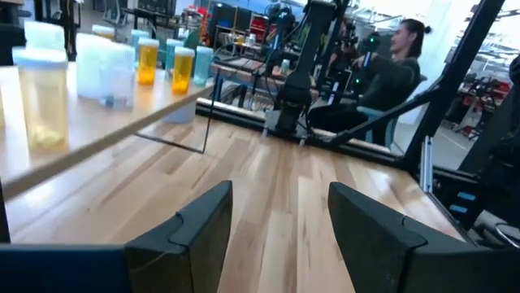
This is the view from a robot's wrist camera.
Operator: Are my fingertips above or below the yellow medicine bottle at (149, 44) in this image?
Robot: Below
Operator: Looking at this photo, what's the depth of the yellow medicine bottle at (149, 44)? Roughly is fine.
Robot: 14 inches
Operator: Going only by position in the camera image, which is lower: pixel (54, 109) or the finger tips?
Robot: The finger tips
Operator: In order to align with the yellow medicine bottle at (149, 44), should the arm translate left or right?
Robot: Left
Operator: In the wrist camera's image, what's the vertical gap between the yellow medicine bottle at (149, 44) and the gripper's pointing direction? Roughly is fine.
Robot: Up 3 inches
